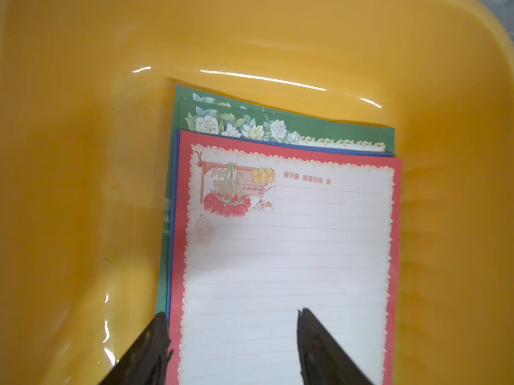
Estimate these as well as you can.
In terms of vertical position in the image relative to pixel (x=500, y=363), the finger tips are further up.
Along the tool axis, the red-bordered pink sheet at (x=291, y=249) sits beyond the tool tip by 5.7 centimeters.
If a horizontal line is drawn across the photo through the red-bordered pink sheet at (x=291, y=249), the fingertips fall below it.
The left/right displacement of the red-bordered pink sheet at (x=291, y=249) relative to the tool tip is 4.0 centimeters right.
